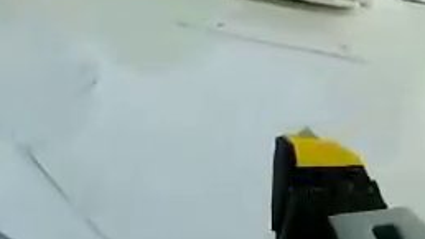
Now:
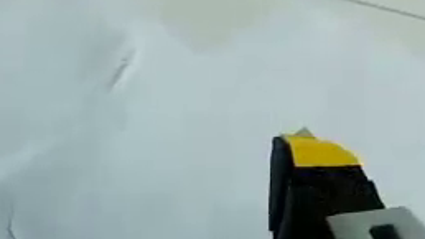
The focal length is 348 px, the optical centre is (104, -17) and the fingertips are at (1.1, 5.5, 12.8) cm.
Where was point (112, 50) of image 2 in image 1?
[83, 85]
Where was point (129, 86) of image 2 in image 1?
[96, 114]
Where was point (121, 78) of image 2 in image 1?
[89, 108]
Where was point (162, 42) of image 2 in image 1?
[126, 79]
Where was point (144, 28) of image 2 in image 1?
[110, 69]
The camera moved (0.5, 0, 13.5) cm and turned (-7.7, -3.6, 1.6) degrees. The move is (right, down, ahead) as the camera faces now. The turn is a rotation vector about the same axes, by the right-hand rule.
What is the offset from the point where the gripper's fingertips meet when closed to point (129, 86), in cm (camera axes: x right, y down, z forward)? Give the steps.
In image 1: (96, 114)
Lens distortion: too large to triangulate
Estimated depth ≈ 20.1 cm
Right of the camera ≈ 1.5 cm
Down from the camera ≈ 6.2 cm
From the fingertips = (right, down, depth) − fingertips = (1.5, 6.2, 20.1) − (1.1, 5.5, 12.8) = (0.4, 0.7, 7.3) cm
Between the fingers? no
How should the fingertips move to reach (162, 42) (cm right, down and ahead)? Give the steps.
In image 1: (126, 79)
Lens distortion: too large to triangulate
Estimated depth ≈ 24.7 cm
Right of the camera = (x − centre x) × depth ÷ focal length = (162 − 104) × 24.7 ÷ 348 = 4.1 cm
Down from the camera = (y − centre y) × depth ÷ focal length = (42 − (-17)) × 24.7 ÷ 348 = 4.2 cm
From the fingertips = (right, down, depth) − fingertips = (4.1, 4.2, 24.7) − (1.1, 5.5, 12.8) = (3.0, -1.3, 11.9) cm
Between the fingers? no
